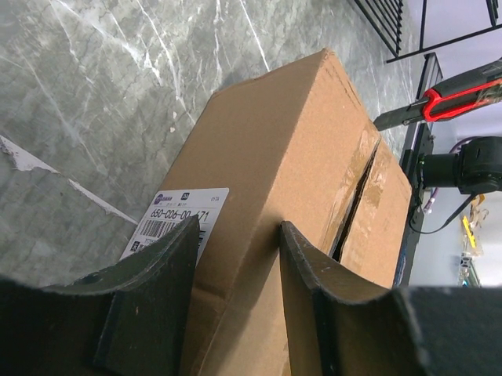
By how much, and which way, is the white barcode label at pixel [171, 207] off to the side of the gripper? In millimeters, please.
left: 43

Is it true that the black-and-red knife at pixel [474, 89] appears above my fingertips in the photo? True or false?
True.

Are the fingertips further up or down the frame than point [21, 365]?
Up.

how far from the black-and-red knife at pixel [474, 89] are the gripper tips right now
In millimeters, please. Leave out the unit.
204

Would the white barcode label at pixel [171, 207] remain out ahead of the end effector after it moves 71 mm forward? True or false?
False.

